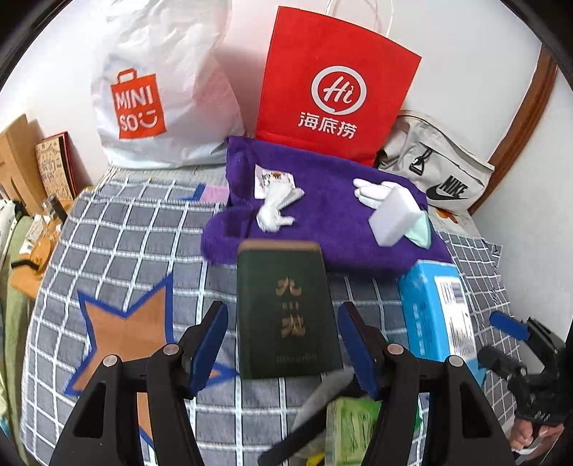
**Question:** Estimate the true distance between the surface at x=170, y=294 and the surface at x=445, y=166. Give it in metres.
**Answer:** 0.52 metres

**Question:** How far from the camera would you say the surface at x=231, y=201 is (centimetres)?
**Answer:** 26 centimetres

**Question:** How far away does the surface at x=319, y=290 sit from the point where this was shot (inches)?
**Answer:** 7 inches

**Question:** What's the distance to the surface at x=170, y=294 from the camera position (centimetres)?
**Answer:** 20 centimetres

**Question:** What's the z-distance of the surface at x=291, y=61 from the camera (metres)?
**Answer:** 0.25 metres

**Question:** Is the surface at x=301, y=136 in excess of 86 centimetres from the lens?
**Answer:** no

